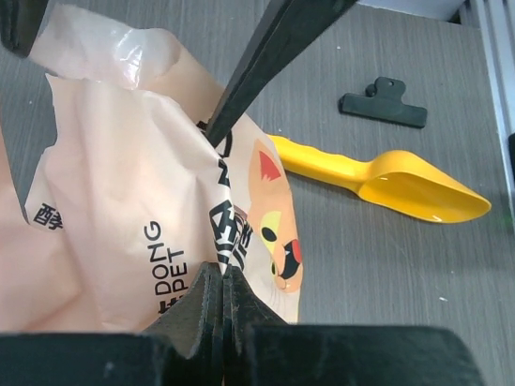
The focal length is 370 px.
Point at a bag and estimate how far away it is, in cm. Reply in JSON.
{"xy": [133, 200], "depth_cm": 13.8}
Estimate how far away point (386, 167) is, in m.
0.34
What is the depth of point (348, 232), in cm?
36.4
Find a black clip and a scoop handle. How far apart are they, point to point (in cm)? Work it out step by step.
Black clip: at (382, 103), depth: about 39.9 cm
Scoop handle: at (307, 161), depth: about 34.4 cm
Gap in the image plane: about 11.9 cm
Depth gap = 39.9 - 34.4 = 5.5 cm
Distance = sqrt(gap in the image plane^2 + depth gap^2) = sqrt(11.9^2 + 5.5^2) = 13.1 cm
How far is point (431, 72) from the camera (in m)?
0.44
